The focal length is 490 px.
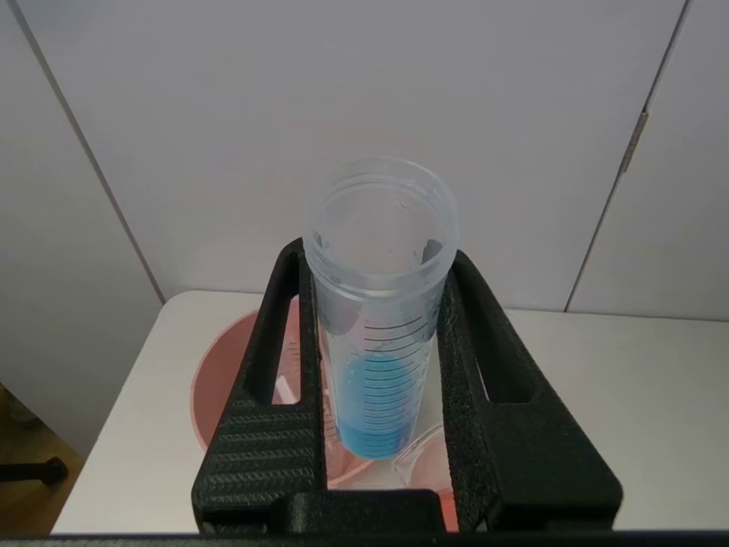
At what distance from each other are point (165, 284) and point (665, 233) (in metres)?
0.46

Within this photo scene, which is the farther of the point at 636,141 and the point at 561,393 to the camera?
the point at 561,393

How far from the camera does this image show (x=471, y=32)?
0.959ft

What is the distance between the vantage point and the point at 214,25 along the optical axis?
29.8 centimetres

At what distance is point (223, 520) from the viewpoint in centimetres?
6.6

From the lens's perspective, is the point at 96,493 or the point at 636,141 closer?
the point at 636,141

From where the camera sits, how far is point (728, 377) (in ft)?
1.36

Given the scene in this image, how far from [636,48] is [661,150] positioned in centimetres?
7.8

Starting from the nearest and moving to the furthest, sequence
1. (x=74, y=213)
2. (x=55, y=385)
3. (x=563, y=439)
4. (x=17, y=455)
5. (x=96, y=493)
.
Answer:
(x=563, y=439), (x=96, y=493), (x=74, y=213), (x=55, y=385), (x=17, y=455)

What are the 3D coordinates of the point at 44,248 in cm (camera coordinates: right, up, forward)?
(-32.8, 2.5, 47.9)

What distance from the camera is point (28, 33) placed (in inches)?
12.20

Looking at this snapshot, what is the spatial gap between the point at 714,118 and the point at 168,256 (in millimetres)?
443

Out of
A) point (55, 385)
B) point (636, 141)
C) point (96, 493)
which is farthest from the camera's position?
point (55, 385)

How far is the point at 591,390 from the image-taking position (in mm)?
411

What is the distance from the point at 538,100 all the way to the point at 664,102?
7.6 centimetres

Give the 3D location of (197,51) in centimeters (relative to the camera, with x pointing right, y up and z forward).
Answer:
(-10.9, 14.5, 31.1)

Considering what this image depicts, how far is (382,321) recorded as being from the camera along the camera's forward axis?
10.9cm

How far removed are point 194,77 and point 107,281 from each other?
28.2 cm

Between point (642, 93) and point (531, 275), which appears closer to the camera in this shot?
point (642, 93)

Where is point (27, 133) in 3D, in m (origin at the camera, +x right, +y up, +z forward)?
(-0.269, 0.112, 0.371)

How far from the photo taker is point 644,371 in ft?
1.38

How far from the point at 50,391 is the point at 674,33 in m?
0.92

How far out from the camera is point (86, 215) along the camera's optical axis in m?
0.43
